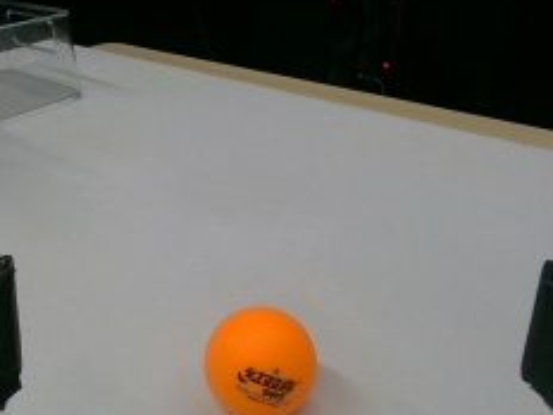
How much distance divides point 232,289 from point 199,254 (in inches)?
1.40

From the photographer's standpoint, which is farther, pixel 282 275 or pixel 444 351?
pixel 282 275

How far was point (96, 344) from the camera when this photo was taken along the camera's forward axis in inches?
8.57

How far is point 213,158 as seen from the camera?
37.8cm

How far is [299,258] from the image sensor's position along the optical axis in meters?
0.277

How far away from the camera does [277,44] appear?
5.004 feet

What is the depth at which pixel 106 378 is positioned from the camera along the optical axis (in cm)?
20.3

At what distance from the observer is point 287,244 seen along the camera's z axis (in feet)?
0.944

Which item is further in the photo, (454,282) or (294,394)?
(454,282)

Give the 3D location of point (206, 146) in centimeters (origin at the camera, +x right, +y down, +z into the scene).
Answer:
(-5.5, -4.6, 39.7)

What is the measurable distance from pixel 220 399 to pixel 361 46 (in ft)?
4.973

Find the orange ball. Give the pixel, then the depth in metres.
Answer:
(258, 366), 0.166 metres

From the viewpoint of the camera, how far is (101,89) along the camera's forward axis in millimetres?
512

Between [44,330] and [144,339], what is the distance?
4.7cm

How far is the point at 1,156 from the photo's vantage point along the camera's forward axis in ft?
1.232

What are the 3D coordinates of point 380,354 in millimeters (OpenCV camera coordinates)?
(43, 62, 221)

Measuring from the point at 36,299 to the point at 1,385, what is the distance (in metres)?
0.187

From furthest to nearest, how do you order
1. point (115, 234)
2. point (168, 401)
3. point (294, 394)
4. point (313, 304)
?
point (115, 234) → point (313, 304) → point (168, 401) → point (294, 394)
